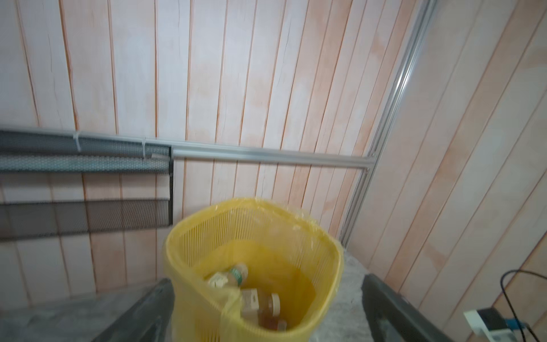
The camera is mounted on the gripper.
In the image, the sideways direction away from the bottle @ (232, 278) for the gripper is right.
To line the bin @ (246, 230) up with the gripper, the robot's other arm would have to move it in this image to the right.
